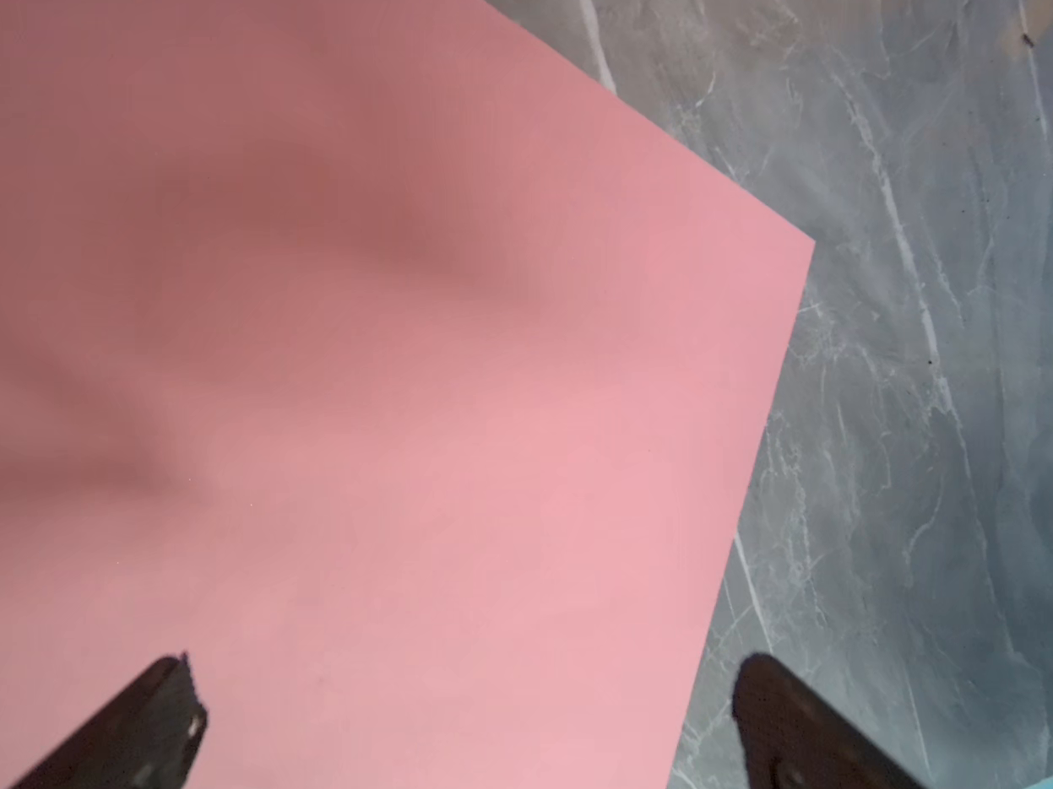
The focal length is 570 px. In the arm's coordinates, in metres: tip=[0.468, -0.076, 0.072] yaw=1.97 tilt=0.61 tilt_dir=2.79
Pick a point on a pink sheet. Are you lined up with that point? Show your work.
Pink sheet: at (219, 320)
Going straight down, the gripper lands at: (378, 570)
Gap right in the image ~ -0.036 m
Gap up in the image ~ 0.060 m
Image right, in the arm's axes = (cos(yaw), sin(yaw)) = (cos(1.97), sin(1.97)) = (-0.389, 0.921)
Image up, in the arm's axes = (-sin(yaw), cos(yaw)) = (-0.921, -0.389)
Move = gap right * image right + gap up * image up = -0.036 * (-0.389, 0.921) + 0.060 * (-0.921, -0.389) = (-0.041, -0.056) m
Goal = tip + move = (0.468, -0.076) + (-0.041, -0.056) = (0.427, -0.132) m
Length of the move = sqrt((-0.041)**2 + (-0.056)**2) = 0.069 m
Lined up (within 0.02 m)? 0.069 >= 0.02, so no
